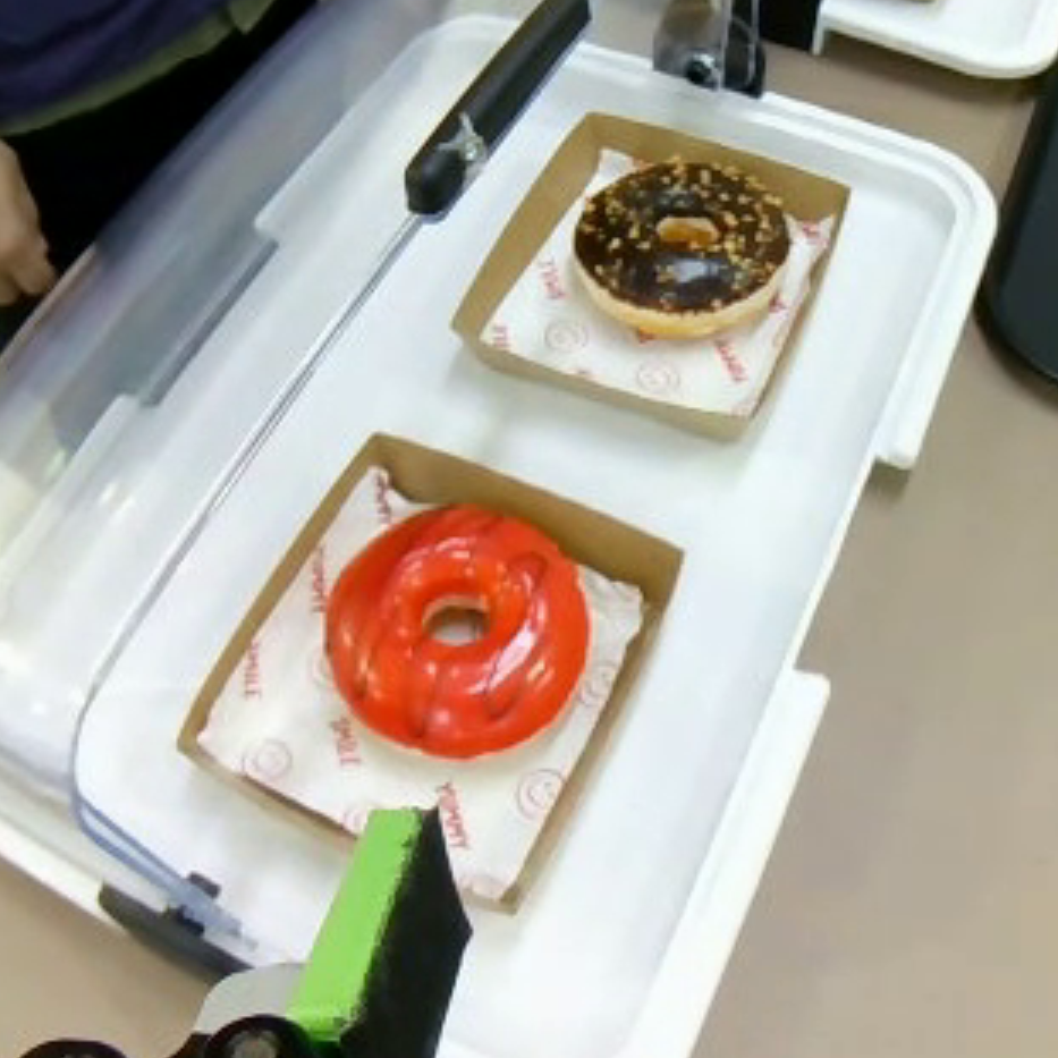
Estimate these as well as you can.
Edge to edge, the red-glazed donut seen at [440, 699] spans 89 millimeters.
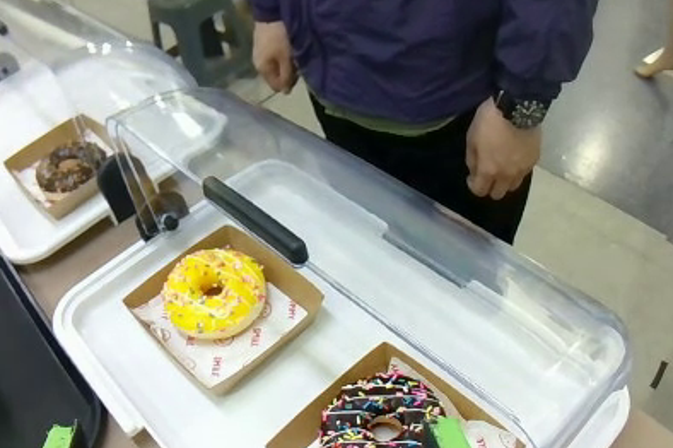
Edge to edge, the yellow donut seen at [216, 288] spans 93 millimeters.
